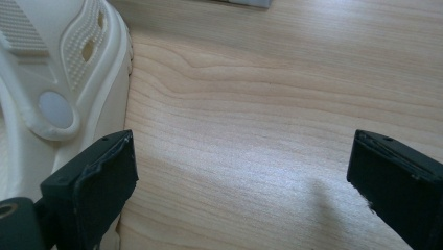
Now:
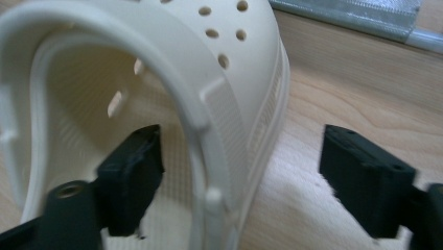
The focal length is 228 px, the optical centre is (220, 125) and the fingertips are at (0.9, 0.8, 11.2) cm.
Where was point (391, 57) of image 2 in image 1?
[218, 14]
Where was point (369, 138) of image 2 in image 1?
[186, 76]
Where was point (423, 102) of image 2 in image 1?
[235, 43]
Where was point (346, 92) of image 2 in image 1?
[175, 44]
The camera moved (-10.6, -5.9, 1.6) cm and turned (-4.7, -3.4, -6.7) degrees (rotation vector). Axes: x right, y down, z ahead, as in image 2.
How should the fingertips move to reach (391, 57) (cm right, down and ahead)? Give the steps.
Match in image 1: (218, 14)
Lens distortion: small
Without the rotation = (218, 14) rotated by (4.7, 3.4, 6.7) degrees = (246, -9)
Disparity in x = 246 − 391 = -145 px
Pixels from centre = 246 − 220 = 26 px
Depth = (focal length × move right − pixels from centre × move ahead) / disparity = (228 × (-10.6) − 26 × 1.6) / (-145) = (-2416.8 − 41.6) / (-145) = -2458.4 / (-145) = 17.0 cm
Right of the camera ≈ 12.9 cm
Down from the camera ≈ -5.1 cm
Offset = (right, down, depth) − fingertips = (12.9, -5.1, 17.0) − (0.9, 0.8, 11.2) = (12.0, -5.9, 5.8) cm
Between the fingers? no
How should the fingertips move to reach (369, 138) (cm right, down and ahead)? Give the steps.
Match in image 1: (186, 76)
Lens distortion: small
Without the rotation = (186, 76) rotated by (4.7, 3.4, 6.7) degrees = (206, 54)
Disparity in x = 206 − 369 = -163 px
Pixels from centre = 206 − 220 = -14 px
Depth = (focal length × move right − pixels from centre × move ahead) / disparity = (228 × (-10.6) − (-14) × 1.6) / (-163) = (-2416.8 − (-22.4)) / (-163) = -2394.4 / (-163) = 14.7 cm
Right of the camera = (x − centre x) × depth / focal length = (369 − 220) × 14.7 / 228 = 9.6 cm
Down from the camera = (y − centre y) × depth / focal length = (138 − 125) × 14.7 / 228 = 0.8 cm
Offset = (right, down, depth) − fingertips = (9.6, 0.8, 14.7) − (0.9, 0.8, 11.2) = (8.7, 0.0, 3.5) cm
Between the fingers? no
